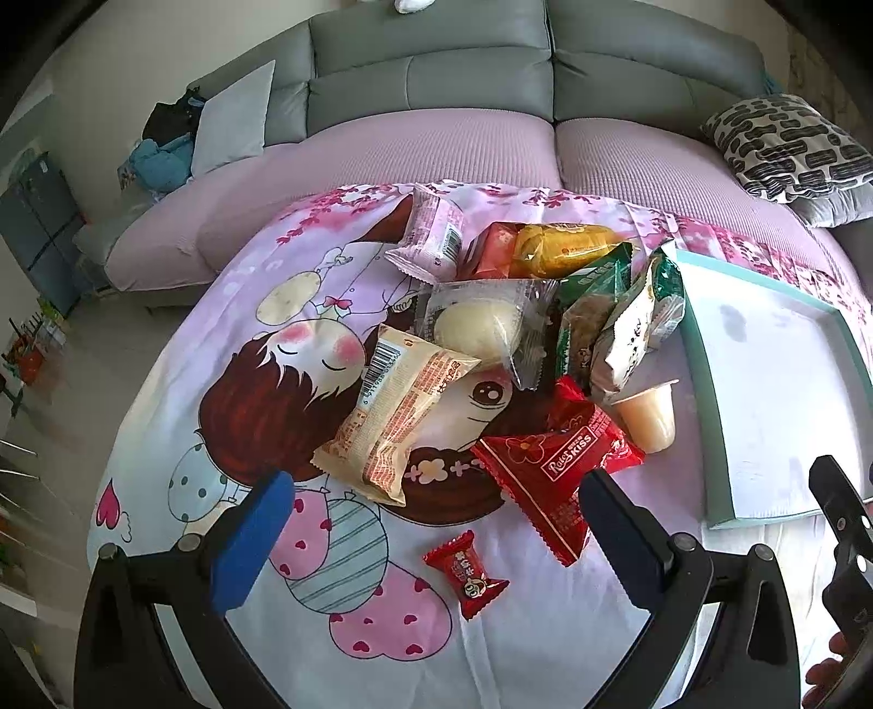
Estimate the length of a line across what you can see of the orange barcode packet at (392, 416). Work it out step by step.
Actual size ≈ 8.9 cm
Opposite edges: (355, 488), (430, 343)
Size in the image = sqrt((430 - 355)^2 + (488 - 343)^2) = 163 px
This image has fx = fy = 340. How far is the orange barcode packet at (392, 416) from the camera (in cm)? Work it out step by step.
Distance = focal length * actual size / size in the image = 340 * 8.9 / 163 = 18.6 cm
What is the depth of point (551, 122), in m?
0.69
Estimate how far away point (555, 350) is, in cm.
20.3
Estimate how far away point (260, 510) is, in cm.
8.1
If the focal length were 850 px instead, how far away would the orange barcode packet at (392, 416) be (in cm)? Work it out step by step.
Distance = focal length * actual size / size in the image = 850 * 8.9 / 163 = 46.4 cm
